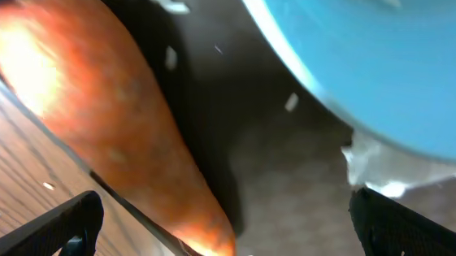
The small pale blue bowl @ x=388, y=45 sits 64 mm from the camera.
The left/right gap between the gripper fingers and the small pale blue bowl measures 40 mm to the right.
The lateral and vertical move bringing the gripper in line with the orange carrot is 28 mm to the left and 44 mm up.
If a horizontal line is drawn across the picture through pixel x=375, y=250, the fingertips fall above it.
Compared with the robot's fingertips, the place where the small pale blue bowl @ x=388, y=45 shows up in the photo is higher.
